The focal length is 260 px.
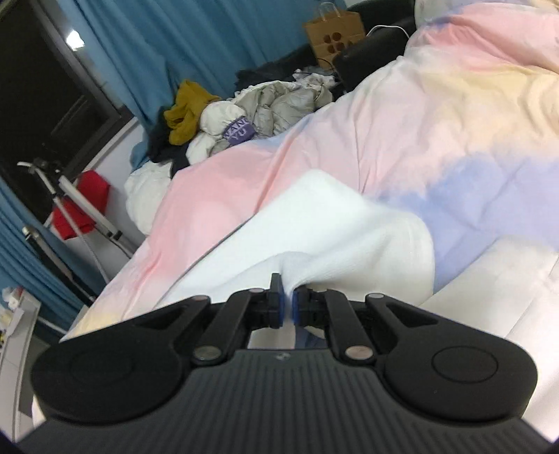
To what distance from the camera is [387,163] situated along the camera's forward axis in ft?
1.037

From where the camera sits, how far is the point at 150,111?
1025 millimetres

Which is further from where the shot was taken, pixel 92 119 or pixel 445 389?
pixel 92 119

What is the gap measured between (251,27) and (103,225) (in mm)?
1232

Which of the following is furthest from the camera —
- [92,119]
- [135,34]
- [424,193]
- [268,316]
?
[92,119]

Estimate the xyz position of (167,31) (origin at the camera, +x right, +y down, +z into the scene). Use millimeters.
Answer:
(-577, -931, 933)

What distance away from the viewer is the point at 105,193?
1162mm

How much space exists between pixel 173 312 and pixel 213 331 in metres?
0.021

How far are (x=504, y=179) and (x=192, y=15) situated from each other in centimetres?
140.8

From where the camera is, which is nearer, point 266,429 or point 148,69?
point 266,429

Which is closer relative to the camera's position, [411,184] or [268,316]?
[268,316]

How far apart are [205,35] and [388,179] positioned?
1240mm

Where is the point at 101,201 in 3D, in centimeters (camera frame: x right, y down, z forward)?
(-96.3, -9.9, 111.7)

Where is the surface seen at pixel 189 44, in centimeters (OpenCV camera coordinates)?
(-46.9, -86.3, 100.3)

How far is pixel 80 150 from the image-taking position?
3.708 feet

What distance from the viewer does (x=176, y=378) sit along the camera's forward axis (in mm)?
47

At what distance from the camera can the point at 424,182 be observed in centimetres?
27.3

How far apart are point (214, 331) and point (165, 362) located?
0.060 feet

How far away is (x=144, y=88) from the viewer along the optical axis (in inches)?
38.65

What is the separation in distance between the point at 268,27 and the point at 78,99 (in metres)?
1.138

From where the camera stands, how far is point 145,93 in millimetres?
990

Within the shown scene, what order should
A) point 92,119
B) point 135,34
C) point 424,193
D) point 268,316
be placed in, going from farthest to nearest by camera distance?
point 92,119, point 135,34, point 424,193, point 268,316

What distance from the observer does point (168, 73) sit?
1019 millimetres
